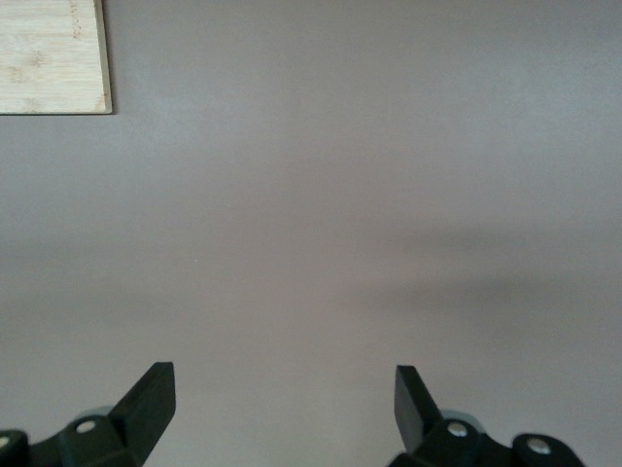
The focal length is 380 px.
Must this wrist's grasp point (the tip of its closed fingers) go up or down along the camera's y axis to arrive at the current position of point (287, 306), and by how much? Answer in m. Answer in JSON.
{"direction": "down", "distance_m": 0.046}

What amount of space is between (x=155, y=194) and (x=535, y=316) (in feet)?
1.896

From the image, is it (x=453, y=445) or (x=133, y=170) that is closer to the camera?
(x=453, y=445)

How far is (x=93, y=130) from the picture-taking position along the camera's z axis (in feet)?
1.670

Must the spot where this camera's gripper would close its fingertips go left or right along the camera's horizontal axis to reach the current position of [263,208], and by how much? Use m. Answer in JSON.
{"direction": "left", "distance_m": 0.058}

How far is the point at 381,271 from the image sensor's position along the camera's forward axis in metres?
0.542

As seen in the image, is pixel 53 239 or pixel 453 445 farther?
pixel 53 239

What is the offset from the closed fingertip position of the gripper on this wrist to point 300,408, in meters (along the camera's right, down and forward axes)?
(-0.009, 0.213, 0.426)

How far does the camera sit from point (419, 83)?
48.9 centimetres

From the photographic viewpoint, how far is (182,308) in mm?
559

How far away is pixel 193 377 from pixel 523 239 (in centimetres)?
53.2

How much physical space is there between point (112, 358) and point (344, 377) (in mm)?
361

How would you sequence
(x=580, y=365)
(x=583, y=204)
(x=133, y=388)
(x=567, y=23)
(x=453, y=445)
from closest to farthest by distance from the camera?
(x=453, y=445) → (x=133, y=388) → (x=567, y=23) → (x=583, y=204) → (x=580, y=365)

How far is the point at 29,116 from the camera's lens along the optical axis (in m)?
0.507

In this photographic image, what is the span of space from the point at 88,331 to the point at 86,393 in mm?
108

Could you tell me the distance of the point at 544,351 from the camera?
0.562 m

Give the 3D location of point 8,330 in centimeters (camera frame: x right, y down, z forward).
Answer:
(-46.8, 14.6, 57.1)

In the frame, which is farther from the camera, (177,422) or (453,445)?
(177,422)

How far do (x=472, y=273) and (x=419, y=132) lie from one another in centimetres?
21.5

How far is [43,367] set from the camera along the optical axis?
583mm

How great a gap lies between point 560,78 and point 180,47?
496 mm

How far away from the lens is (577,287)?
0.541 metres

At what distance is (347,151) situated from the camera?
50.8 centimetres

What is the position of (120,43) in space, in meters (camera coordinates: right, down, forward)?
(-0.251, -0.250, 0.486)

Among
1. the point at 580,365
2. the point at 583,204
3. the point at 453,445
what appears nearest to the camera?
the point at 453,445

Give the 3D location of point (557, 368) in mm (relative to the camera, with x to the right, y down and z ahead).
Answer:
(372, 203, 568)

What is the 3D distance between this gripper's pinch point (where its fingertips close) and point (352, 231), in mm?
378
